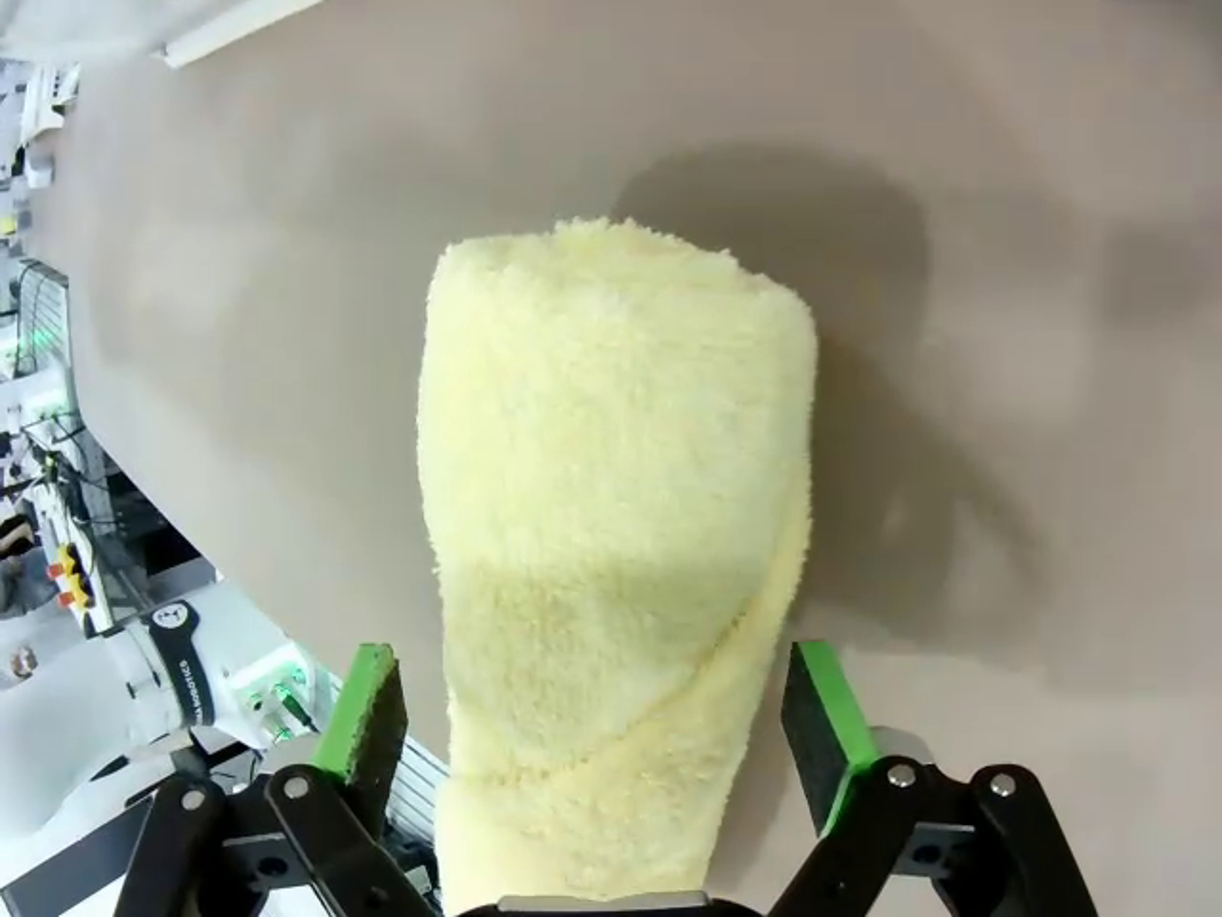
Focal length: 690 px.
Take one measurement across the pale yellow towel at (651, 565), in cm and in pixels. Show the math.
Actual size ≈ 6.8 cm
Edge pixels: (436, 565), (802, 565)
Apparent size = 802 - 436 = 366 px
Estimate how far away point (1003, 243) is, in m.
0.119
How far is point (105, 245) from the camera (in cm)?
41.5
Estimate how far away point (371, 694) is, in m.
0.117
